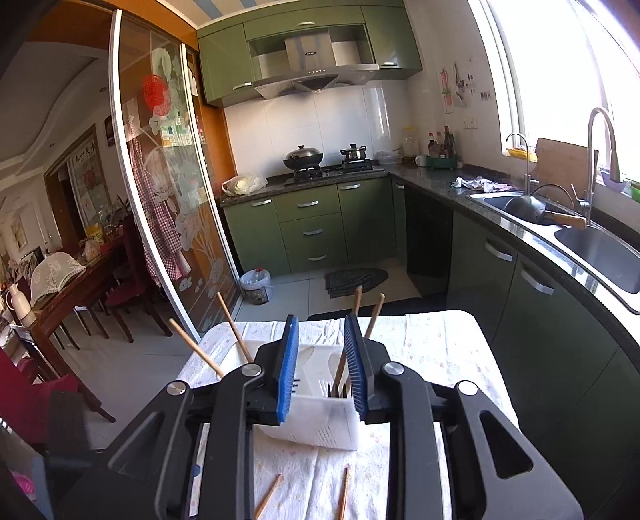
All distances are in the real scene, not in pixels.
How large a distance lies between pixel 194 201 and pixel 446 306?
1584mm

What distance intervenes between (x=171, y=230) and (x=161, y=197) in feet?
0.614

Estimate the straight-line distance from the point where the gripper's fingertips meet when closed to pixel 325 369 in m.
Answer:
0.112

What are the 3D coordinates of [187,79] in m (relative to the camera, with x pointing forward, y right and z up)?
(1.217, -0.947, 1.338)

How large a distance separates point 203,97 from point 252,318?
1.822 metres

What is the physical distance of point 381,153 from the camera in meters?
2.028

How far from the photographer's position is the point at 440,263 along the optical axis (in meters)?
1.102

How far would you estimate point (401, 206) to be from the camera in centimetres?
158.5

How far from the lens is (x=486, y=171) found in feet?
3.964

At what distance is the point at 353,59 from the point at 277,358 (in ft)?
8.119

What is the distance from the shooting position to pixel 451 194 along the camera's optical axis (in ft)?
2.985

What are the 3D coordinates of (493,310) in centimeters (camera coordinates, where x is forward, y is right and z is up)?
(66.6, 59.0, -15.6)

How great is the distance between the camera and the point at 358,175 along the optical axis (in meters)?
1.670

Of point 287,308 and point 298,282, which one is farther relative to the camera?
point 298,282

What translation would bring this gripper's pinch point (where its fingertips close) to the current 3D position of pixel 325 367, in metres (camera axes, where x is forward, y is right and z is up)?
(0.093, 0.005, -0.063)

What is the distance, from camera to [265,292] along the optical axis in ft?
6.063

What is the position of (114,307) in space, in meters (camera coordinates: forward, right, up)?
(1.493, -1.682, -0.356)

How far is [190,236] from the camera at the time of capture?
133.2 centimetres

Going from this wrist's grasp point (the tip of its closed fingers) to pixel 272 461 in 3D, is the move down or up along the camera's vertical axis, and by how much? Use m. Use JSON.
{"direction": "down", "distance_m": 0.230}

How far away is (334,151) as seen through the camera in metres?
2.079

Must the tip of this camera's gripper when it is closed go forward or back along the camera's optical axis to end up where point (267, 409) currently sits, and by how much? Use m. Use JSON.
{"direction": "back", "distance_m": 0.066}

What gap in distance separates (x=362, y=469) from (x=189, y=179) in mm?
1642

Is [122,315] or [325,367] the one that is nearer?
[325,367]

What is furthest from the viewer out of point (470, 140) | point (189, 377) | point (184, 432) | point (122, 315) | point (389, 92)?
point (122, 315)

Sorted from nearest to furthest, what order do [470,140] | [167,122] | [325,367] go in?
[325,367] < [167,122] < [470,140]

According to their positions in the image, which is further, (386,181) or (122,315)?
(122,315)

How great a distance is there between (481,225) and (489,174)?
0.806 metres
